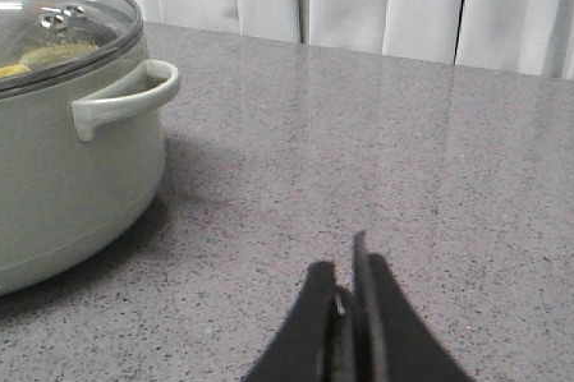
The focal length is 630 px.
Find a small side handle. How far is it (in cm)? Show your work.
Position in the image: (125, 96)
Opposite edges: (75, 128), (178, 69)
Size in pixels = sqrt((178 - 75)^2 + (128 - 69)^2) = 119 px
True size: about 7.0 cm
Distance from the camera = focal length * true size / size in pixels = 630 * 7.0 / 119 = 37.1 cm
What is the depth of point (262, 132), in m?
0.59
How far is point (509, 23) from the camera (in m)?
0.73
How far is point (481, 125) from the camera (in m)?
0.62
